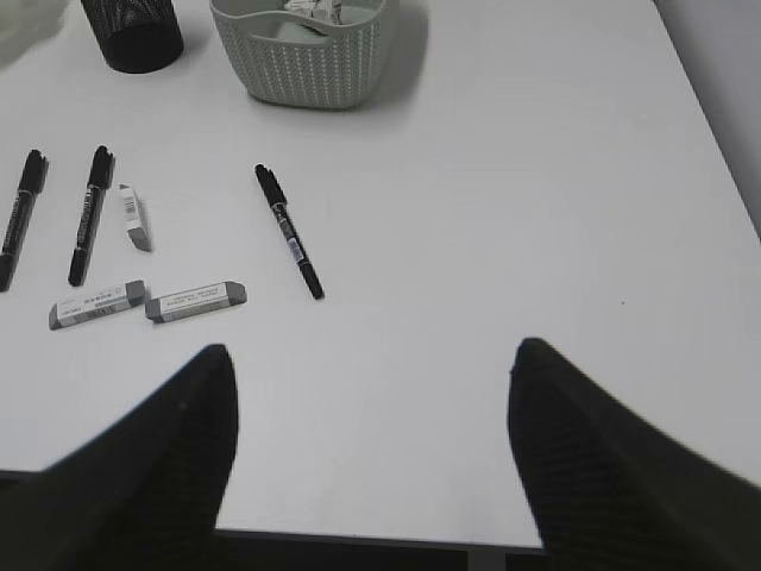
Prompt: Nudging the eraser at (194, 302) sideways with fingers on its right side in the camera's view: away from the gripper or toward the gripper? Answer in JSON.
Response: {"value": "away from the gripper"}

Prompt: Of the two sideways gaps around the eraser, is the gap to the left border the larger one? Answer in JSON.
Response: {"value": "no"}

